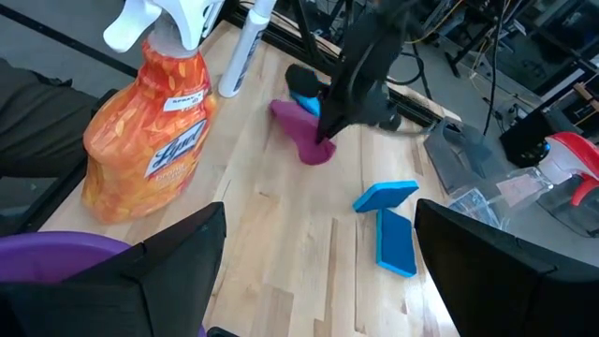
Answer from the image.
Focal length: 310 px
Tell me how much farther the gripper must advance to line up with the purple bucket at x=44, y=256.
Close to 51 mm.
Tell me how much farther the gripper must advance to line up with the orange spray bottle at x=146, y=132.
Close to 150 mm.
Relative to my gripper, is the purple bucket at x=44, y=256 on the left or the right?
Easy: left.
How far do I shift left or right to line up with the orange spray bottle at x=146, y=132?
I'd say 137 mm left.
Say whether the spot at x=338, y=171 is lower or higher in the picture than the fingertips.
In the picture, the spot at x=338, y=171 appears higher than the fingertips.
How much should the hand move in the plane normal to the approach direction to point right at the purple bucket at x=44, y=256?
You'd move 160 mm left and 57 mm down.
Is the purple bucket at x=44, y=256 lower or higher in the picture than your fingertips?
The purple bucket at x=44, y=256 is lower in the picture.
